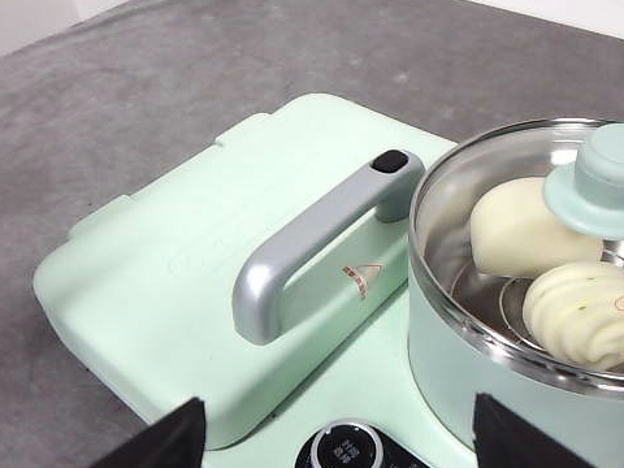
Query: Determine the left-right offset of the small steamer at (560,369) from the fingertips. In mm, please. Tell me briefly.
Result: For the small steamer at (560,369): 79 mm right.
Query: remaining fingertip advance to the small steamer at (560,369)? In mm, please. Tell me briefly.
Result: The small steamer at (560,369) is 78 mm ahead.
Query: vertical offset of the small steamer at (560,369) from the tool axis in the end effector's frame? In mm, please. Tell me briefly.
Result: It's 35 mm down in the gripper's frame.
